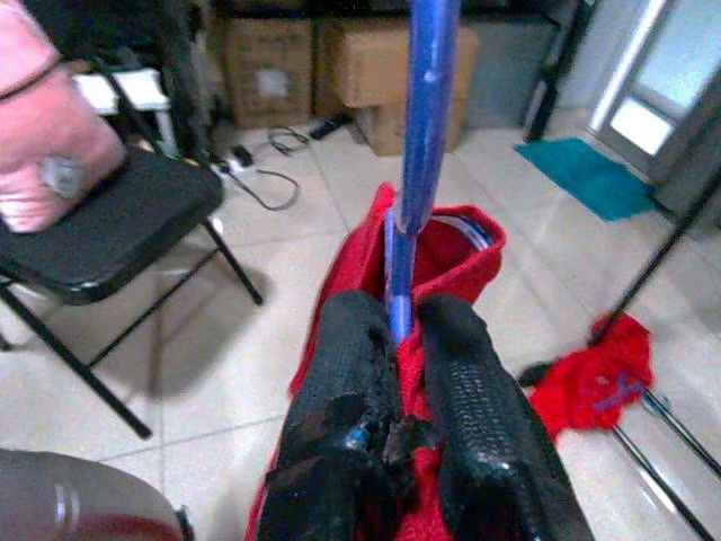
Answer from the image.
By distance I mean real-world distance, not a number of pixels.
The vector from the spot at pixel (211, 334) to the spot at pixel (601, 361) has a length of 0.879 metres.
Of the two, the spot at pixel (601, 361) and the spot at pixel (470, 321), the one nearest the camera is the spot at pixel (470, 321).
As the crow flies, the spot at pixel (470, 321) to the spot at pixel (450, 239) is 0.048 metres.
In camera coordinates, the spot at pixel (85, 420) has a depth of 0.949 metres.
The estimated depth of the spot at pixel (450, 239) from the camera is 0.126 metres.
